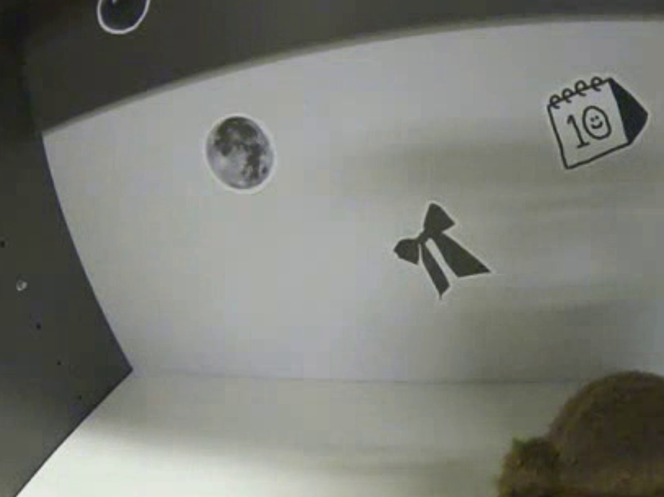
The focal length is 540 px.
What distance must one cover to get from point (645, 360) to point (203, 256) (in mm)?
258

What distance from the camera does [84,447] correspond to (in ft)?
0.98

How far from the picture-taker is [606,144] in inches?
7.77

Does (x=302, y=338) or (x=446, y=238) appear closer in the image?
(x=446, y=238)

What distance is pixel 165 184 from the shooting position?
296mm

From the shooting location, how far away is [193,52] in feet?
0.84

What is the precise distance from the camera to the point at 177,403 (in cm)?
32.7

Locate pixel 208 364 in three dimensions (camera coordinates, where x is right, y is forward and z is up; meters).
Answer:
(-0.089, 0.348, -0.085)

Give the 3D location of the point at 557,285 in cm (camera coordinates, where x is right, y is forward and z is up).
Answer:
(10.7, 23.2, -2.0)

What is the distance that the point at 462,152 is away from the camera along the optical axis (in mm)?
225

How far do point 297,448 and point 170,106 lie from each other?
8.51 inches

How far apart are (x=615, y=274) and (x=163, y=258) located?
26.0cm

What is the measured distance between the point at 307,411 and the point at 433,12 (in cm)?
24.1

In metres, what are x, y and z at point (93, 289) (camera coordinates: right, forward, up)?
(-0.181, 0.361, -0.028)

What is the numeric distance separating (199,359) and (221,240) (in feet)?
0.35

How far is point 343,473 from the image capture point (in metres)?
0.23

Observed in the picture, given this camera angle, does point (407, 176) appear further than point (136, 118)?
No

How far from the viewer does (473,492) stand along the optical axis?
0.19 meters

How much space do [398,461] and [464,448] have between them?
0.03m

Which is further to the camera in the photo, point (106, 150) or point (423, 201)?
point (106, 150)

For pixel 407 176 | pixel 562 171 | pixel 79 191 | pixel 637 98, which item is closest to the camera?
pixel 637 98

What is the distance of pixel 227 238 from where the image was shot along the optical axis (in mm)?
294

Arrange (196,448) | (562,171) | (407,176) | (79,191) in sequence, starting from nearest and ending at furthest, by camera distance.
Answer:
1. (562,171)
2. (407,176)
3. (196,448)
4. (79,191)
